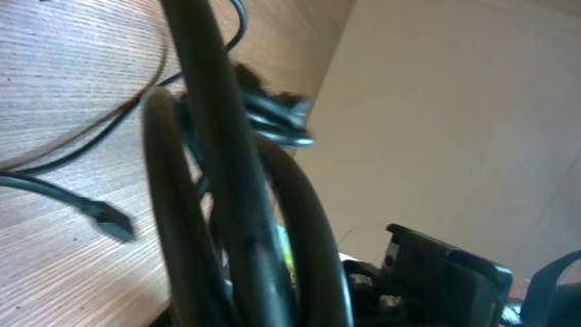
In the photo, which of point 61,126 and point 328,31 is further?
point 328,31

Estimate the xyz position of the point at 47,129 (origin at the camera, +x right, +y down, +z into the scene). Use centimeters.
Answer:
(-14.5, -2.0, 20.2)

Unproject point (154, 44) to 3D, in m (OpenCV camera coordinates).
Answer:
(-0.103, -0.090, 0.255)

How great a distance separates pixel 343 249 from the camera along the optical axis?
1.001 metres

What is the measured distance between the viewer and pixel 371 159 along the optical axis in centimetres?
91.9

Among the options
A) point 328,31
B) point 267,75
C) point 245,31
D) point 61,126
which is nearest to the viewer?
point 61,126

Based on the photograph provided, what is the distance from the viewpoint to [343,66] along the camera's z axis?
893 mm

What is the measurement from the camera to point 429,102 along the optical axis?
0.854 meters

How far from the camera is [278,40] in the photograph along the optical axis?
0.483 metres

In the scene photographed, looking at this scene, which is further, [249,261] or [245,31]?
[245,31]

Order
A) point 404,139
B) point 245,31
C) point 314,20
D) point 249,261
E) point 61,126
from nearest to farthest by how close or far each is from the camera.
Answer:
point 249,261
point 61,126
point 245,31
point 314,20
point 404,139

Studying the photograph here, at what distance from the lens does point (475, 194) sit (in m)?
0.862

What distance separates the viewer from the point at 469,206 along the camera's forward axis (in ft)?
2.861

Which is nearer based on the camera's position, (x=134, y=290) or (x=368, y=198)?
(x=134, y=290)

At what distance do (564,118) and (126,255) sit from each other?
95.1 centimetres

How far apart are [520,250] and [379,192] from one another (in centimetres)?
38.8

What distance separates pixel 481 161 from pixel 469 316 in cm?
83.1

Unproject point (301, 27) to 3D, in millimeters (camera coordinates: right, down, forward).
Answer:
(19, -225, 559)

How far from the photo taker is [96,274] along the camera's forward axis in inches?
12.23

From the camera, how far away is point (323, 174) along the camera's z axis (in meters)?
0.964

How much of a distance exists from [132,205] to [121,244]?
0.042 metres

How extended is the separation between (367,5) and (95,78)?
2.597 feet

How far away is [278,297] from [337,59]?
897mm
